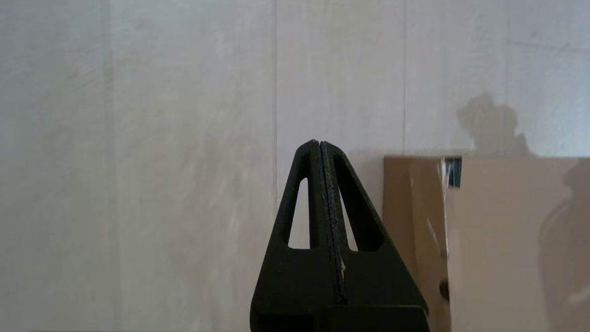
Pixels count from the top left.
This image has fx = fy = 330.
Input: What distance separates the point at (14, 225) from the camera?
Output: It's 0.379 metres away.
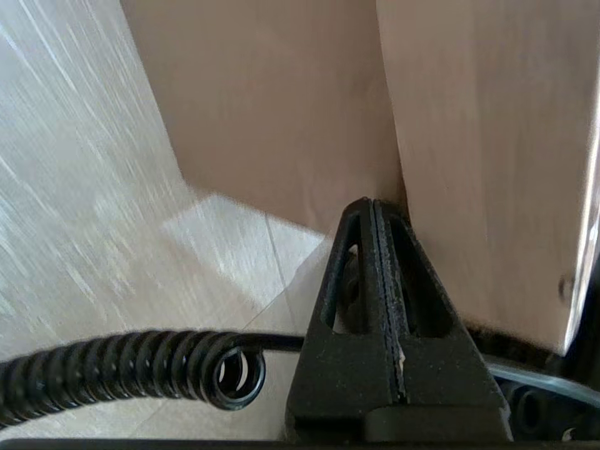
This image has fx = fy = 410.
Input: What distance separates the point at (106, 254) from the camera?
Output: It's 0.211 metres away.
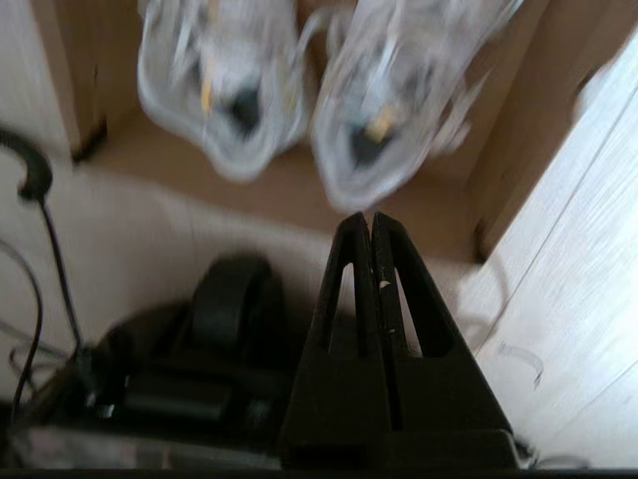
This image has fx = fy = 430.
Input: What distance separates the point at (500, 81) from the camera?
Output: It's 0.344 metres away.
